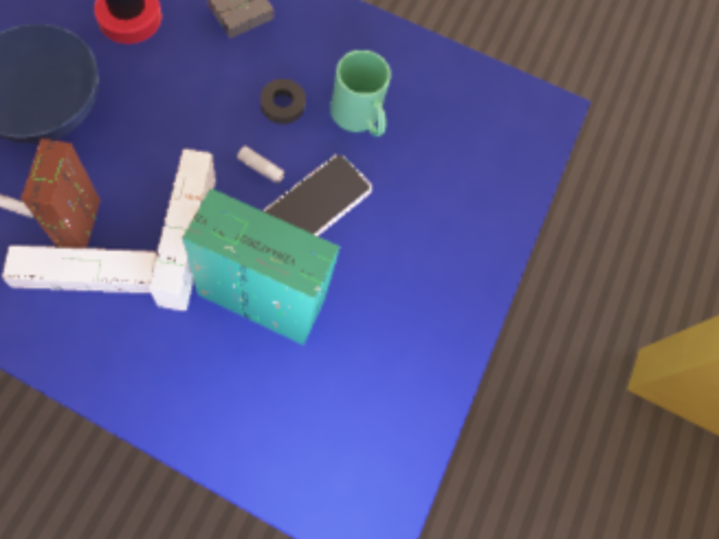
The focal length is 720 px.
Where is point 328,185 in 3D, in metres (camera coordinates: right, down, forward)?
(-0.045, -0.119, 1.022)

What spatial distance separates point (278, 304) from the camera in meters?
0.827

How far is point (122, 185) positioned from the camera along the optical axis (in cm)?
99.1

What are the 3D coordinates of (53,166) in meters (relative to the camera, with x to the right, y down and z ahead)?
(-0.357, -0.119, 0.805)

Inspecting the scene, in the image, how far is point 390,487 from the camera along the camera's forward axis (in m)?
0.919

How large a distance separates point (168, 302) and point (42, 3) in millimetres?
548

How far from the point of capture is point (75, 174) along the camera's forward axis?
0.856 m

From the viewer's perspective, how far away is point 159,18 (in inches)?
41.94

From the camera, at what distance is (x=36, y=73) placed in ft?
3.332

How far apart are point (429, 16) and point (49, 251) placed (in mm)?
1528

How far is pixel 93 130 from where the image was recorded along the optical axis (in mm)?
1011

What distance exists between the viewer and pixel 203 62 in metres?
1.068

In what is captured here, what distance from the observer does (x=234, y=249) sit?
0.752 m

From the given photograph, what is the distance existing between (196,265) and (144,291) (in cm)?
16.0

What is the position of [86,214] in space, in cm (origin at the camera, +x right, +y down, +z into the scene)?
(-36.4, -7.2, 93.0)
